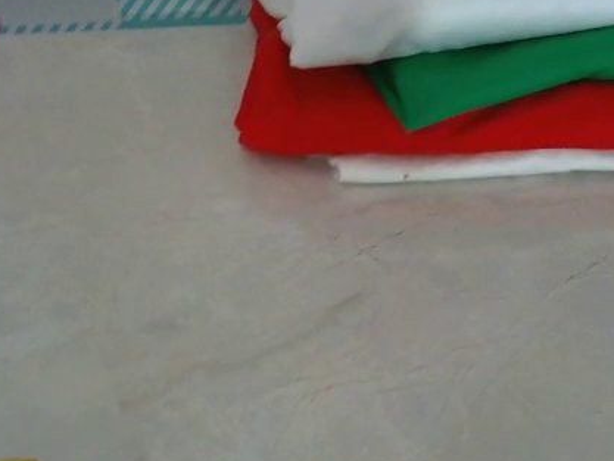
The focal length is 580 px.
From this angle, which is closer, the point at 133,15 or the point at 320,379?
the point at 320,379

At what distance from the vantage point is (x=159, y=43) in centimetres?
38.2

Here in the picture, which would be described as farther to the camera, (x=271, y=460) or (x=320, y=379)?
(x=320, y=379)

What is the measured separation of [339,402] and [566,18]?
184 mm

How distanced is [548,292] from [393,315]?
6.1 cm

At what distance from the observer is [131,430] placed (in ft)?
0.600

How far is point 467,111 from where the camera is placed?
0.814 feet

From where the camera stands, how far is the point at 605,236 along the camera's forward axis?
0.238 metres

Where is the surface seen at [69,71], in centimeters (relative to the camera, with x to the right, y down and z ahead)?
(-14.3, -9.5, 35.9)

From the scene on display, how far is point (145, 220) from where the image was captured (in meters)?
0.258

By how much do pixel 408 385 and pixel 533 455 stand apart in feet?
0.145

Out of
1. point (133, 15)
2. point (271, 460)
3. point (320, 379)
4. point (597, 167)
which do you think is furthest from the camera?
point (133, 15)

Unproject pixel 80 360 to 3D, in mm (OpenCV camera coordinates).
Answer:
(-80, 46, 204)

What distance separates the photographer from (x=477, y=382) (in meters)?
0.190

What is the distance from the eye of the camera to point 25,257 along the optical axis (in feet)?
0.798

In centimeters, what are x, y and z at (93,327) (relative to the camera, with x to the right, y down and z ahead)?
(-7.9, 3.6, 21.5)

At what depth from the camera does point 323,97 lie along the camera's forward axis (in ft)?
0.869

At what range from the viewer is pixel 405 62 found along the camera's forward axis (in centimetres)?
25.7

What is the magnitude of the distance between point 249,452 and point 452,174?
0.155m

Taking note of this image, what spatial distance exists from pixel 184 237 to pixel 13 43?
0.764 ft

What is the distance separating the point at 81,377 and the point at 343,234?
0.378 feet

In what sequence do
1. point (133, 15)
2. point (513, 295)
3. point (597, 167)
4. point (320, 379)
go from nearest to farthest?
1. point (320, 379)
2. point (513, 295)
3. point (597, 167)
4. point (133, 15)

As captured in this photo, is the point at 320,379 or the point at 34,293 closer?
the point at 320,379
